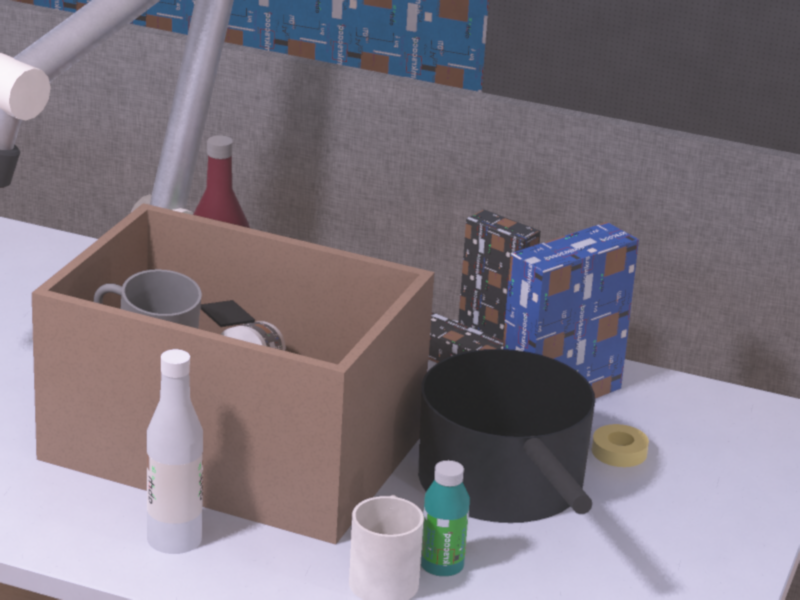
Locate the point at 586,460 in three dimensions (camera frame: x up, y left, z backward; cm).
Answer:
(-18.5, -21.5, -249.2)

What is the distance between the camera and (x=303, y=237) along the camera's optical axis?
314.0 centimetres

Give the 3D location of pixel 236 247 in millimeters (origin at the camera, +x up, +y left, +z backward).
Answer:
(63, 195, -2578)

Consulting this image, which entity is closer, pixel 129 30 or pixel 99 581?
pixel 99 581

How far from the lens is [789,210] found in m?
2.849

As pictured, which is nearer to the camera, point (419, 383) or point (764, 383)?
point (419, 383)

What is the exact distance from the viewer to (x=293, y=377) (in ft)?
7.595

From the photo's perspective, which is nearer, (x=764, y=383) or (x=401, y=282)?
(x=401, y=282)

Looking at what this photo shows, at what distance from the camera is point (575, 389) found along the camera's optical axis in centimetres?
253.2

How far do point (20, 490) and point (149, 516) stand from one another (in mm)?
187

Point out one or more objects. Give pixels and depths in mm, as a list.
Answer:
- tile [227, 313]: 2538 mm
- mug [385, 549]: 2264 mm

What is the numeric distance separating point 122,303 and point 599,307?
0.590 meters

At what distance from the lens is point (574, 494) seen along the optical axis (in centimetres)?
224.6

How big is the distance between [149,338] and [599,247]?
573 mm

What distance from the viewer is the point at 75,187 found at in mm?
3247

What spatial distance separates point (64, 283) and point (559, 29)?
2015mm

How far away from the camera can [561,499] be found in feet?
8.071

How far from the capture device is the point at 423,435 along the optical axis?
2473 mm
